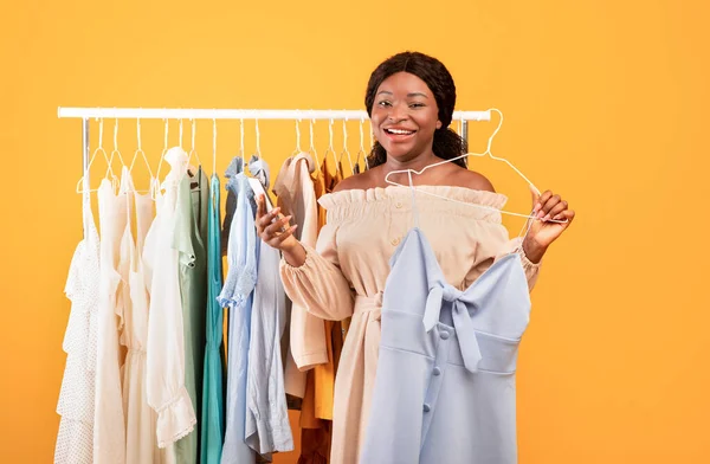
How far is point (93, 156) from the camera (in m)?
3.006
